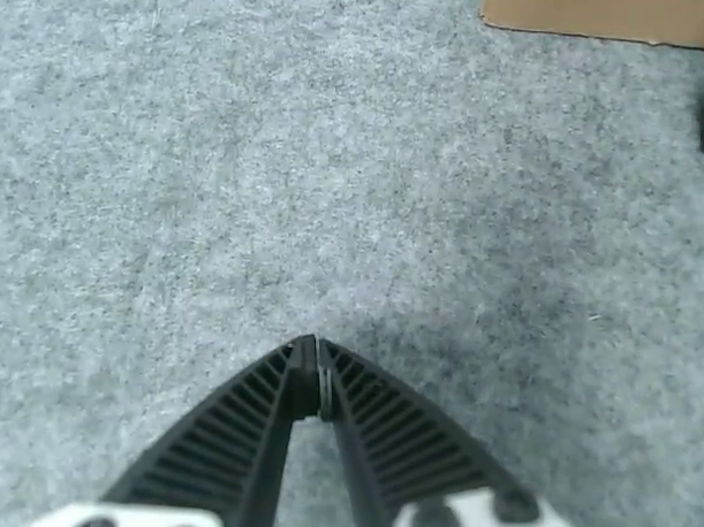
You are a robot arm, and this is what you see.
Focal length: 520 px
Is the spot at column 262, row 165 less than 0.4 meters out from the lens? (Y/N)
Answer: Y
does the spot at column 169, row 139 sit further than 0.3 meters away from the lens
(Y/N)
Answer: N
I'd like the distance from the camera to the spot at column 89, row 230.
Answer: roughly 0.172 meters
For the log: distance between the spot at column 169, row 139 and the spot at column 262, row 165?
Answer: roughly 0.034 meters
